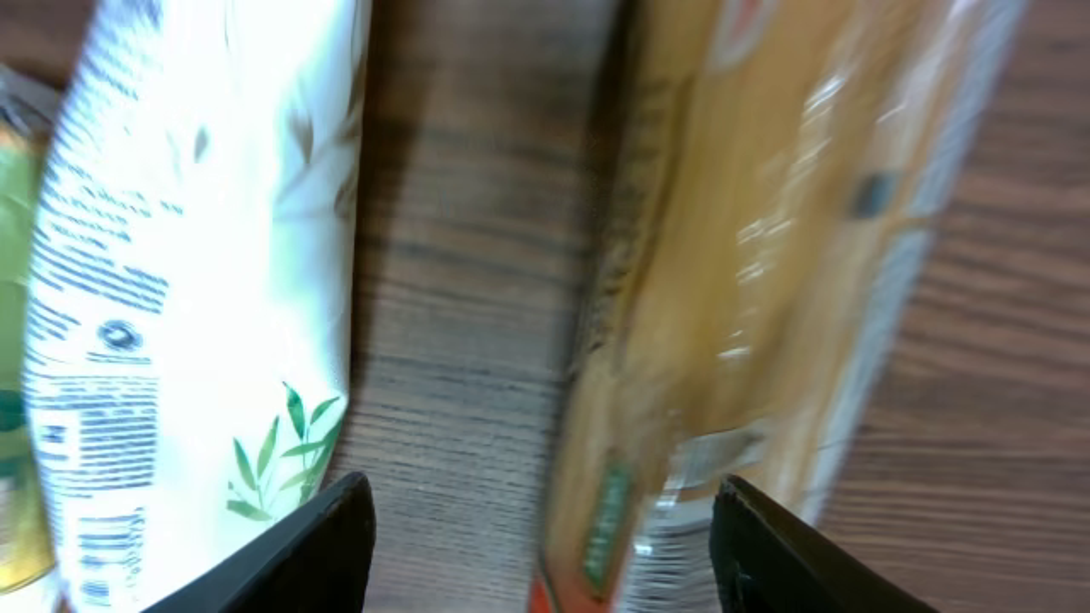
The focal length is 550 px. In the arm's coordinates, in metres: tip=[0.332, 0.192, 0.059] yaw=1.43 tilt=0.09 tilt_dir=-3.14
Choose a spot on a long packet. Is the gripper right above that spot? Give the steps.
Long packet: pixel (188, 363)
Spot straight below the gripper: (544, 349)
Error right in the picture ≈ -0.078 m
Error up in the picture ≈ 0.011 m (measured in the arm's xy plane; from this camera angle, the point appears below the landing spot)
Picture right, in the arm's axes = (cos(yaw), sin(yaw)) = (cos(1.43), sin(1.43)) = (0.140, 0.990)
Picture up, in the arm's axes = (-sin(yaw), cos(yaw)) = (-0.990, 0.140)
Move = error right × picture right + error up × picture up = -0.078 × (0.140, 0.990) + 0.011 × (-0.990, 0.140) = (-0.022, -0.076) m
Goal = tip + move = (0.332, 0.192) + (-0.022, -0.076) = (0.310, 0.116) m
Length of the move = √((-0.022)² + (-0.076)²) = 0.079 m
Lined up (within 0.02 m)? 0.079 ≥ 0.02, so no
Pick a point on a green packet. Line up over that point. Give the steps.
Green packet: pixel (28, 138)
Spot straight below the gripper: (544, 349)
Error right in the picture ≈ -0.104 m
Error up in the picture ≈ 0.059 m
Picture right, in the arm's axes = (cos(yaw), sin(yaw)) = (cos(1.43), sin(1.43)) = (0.140, 0.990)
Picture up, in the arm's axes = (-sin(yaw), cos(yaw)) = (-0.990, 0.140)
Move = error right × picture right + error up × picture up = -0.104 × (0.140, 0.990) + 0.059 × (-0.990, 0.140) = (-0.073, -0.095) m
Goal = tip + move = (0.332, 0.192) + (-0.073, -0.095) = (0.259, 0.097) m
Length of the move = √((-0.073)² + (-0.095)²) = 0.120 m
Already lined up (within 0.02 m)? 0.120 ≥ 0.02, so no
